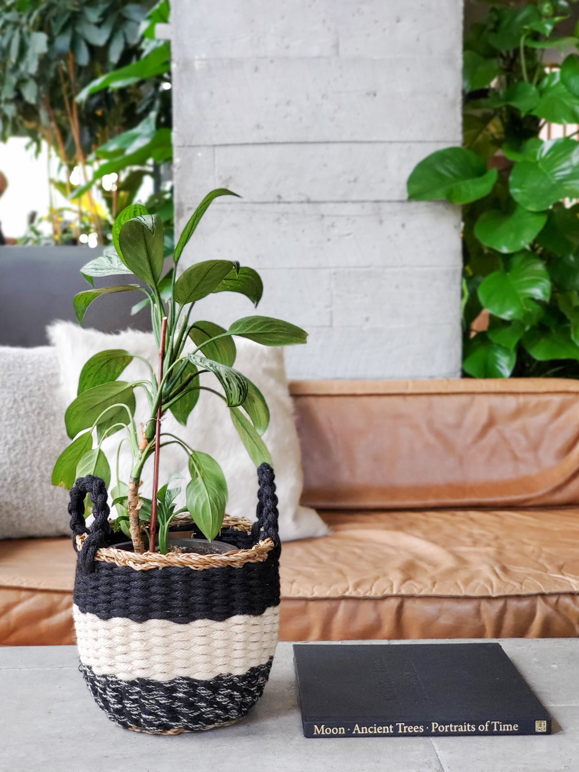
> For this photo, is the point at (185,6) or the potted plant located at (160,586) closer to the camera? Reply in plain English.
Pretty sure it's the potted plant located at (160,586).
> Which has more distance from the camera: the boucle textured pillow located at (205,424) or the black hardcover book? Reply in plain English.
The boucle textured pillow sits farther back.
> What's the 3D distance the woven basket located at (175,619) to the boucle textured pillow located at (205,424), in m? Reply in plain English.
roughly 1.08 m
> Work out how far the woven basket located at (175,619) is from the camera's viewpoint. In m, please. Reply in plain English.
The depth is 1.36 m.
